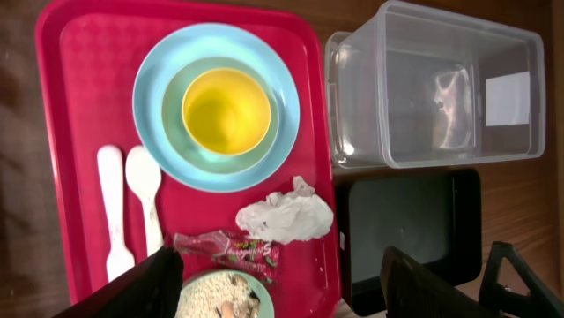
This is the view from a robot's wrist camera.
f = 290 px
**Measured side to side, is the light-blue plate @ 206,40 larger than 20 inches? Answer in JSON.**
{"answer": false}

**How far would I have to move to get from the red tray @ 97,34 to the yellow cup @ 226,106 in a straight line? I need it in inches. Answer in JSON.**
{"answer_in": 5.8}

